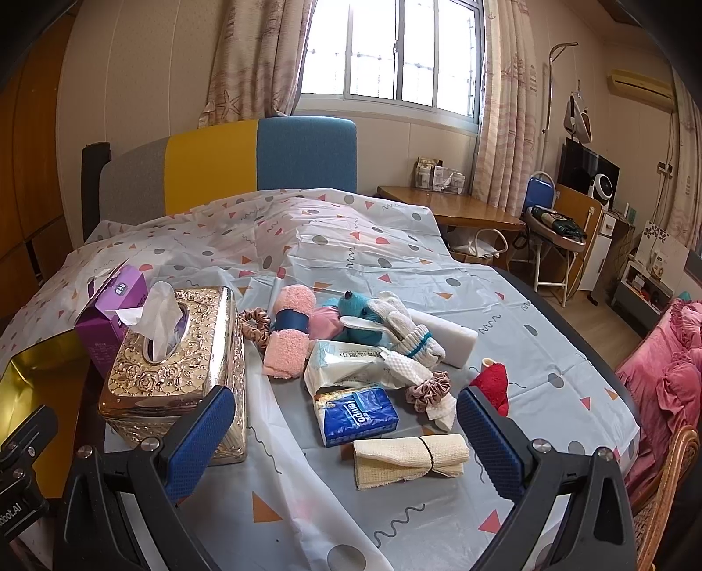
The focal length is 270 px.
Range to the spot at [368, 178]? 1240 millimetres.
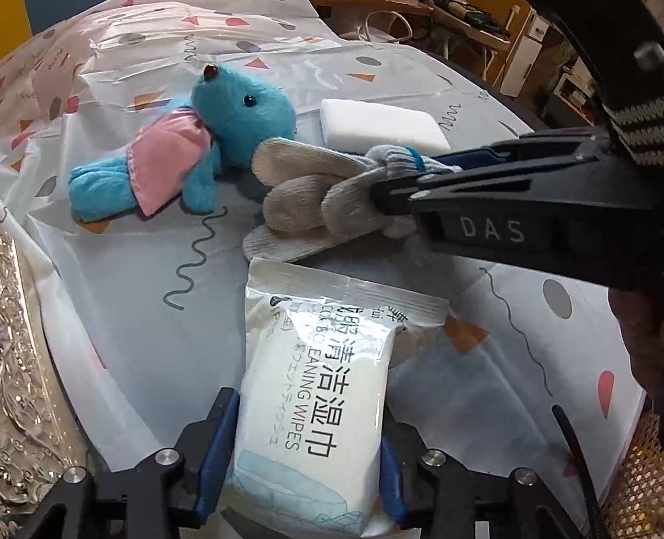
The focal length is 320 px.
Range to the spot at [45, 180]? 167 millimetres.
